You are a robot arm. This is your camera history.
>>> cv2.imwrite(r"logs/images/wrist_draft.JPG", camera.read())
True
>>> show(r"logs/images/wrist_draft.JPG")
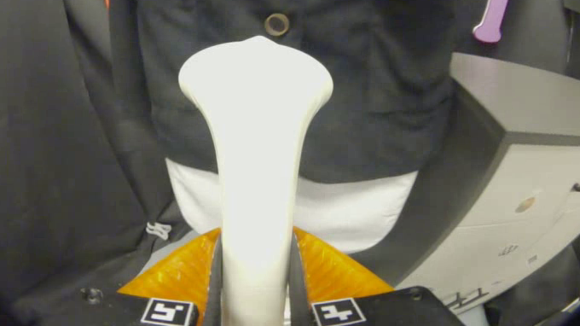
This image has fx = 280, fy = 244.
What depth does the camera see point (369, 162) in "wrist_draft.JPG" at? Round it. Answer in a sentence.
That's 31 cm.
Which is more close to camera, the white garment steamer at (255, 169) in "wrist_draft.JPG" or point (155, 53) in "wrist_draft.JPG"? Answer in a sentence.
The closer one is the white garment steamer at (255, 169) in "wrist_draft.JPG".
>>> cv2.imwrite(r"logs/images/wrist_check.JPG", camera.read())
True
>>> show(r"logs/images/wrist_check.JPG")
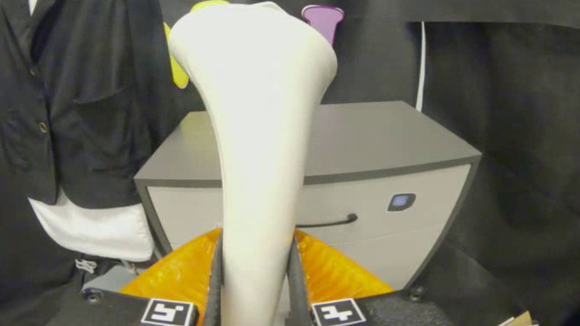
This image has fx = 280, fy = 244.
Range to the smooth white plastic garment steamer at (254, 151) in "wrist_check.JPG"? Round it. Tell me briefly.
Looks like 13 cm.
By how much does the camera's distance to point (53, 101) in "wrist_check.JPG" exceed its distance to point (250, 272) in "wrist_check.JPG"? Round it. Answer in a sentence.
Point (53, 101) in "wrist_check.JPG" is farther by 23 cm.
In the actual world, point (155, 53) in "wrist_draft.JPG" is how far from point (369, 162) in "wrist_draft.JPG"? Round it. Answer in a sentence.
It comes to 29 cm.
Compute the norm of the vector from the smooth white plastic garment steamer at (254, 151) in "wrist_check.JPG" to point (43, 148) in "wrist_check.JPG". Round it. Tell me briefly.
Looks like 51 cm.
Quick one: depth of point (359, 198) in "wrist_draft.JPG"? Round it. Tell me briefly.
About 35 cm.
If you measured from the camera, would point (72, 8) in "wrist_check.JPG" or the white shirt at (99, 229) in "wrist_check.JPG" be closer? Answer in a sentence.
It's point (72, 8) in "wrist_check.JPG".
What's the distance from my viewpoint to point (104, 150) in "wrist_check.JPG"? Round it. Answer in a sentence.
It's 40 cm away.
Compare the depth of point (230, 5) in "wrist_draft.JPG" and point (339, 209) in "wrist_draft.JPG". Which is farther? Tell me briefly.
Looks like point (339, 209) in "wrist_draft.JPG".
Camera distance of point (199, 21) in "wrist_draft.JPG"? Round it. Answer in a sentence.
I'd say 24 cm.
